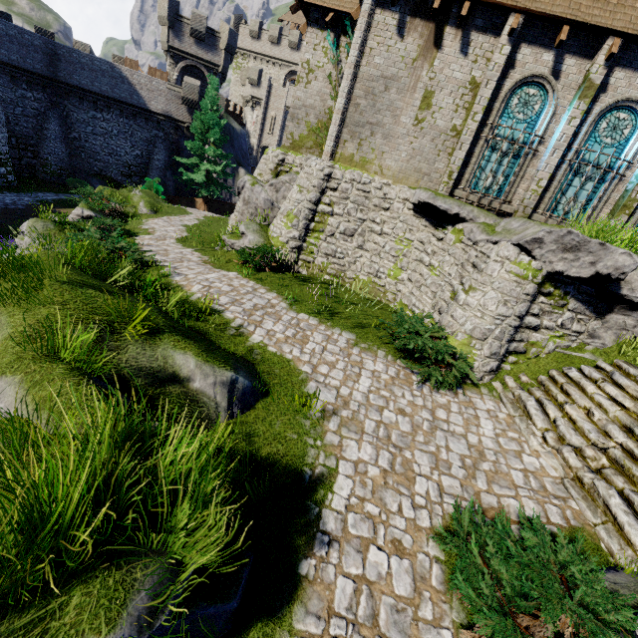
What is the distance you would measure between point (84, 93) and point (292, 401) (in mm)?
35341

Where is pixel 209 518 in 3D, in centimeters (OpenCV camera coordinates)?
(-97, 178, 285)

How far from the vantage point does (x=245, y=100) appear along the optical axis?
45875 mm

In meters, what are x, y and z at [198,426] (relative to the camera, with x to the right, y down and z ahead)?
(-1.84, 1.64, 4.88)

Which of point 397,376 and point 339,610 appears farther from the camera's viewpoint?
point 397,376

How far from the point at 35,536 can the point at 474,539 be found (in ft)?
15.4

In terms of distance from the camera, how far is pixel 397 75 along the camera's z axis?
458 inches

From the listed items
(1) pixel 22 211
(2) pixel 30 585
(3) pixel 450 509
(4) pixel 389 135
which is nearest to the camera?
(2) pixel 30 585

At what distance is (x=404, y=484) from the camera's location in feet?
17.1

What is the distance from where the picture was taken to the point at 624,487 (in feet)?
17.7

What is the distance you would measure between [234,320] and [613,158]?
1364 centimetres

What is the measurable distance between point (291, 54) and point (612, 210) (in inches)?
1945

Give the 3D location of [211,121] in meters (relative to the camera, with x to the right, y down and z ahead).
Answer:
(-8.79, -16.23, 26.16)

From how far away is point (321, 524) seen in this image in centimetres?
432

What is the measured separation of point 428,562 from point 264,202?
13857mm

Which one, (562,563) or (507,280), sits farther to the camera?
(507,280)

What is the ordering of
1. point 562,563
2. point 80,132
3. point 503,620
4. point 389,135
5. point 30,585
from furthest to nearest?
point 80,132 → point 389,135 → point 562,563 → point 503,620 → point 30,585

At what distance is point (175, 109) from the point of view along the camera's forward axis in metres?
29.2

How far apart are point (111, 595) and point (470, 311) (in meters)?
8.58

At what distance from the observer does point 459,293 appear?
912cm

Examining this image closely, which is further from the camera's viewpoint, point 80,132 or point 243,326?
point 80,132

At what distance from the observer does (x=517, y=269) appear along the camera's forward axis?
8.00 metres

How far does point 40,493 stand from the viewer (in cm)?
227
